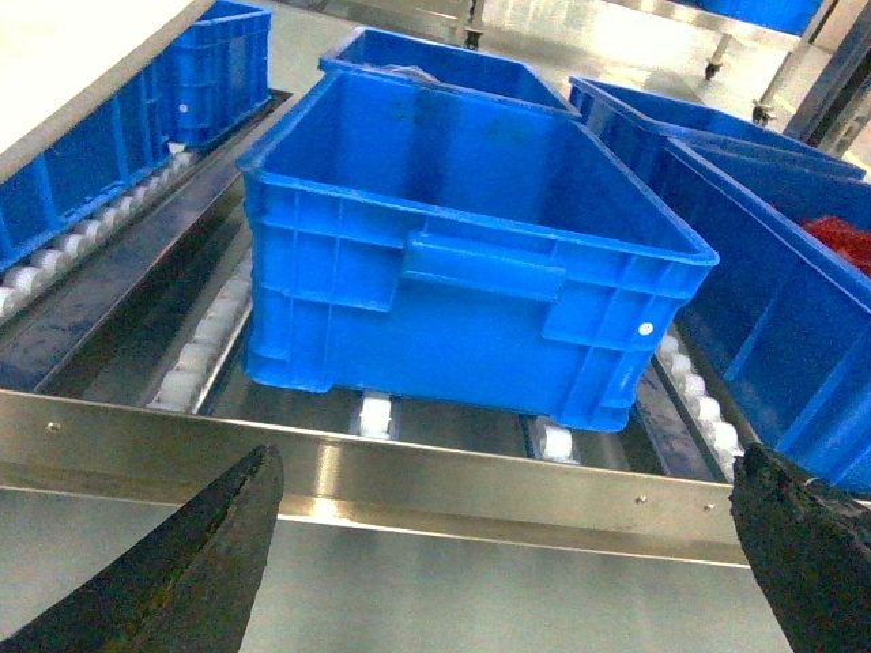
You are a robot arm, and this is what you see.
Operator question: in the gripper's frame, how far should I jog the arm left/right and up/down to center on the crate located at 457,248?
0.2 inches left, then 1.9 inches down.
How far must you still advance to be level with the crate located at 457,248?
9.4 inches.
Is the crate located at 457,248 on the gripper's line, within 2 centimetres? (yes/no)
No.
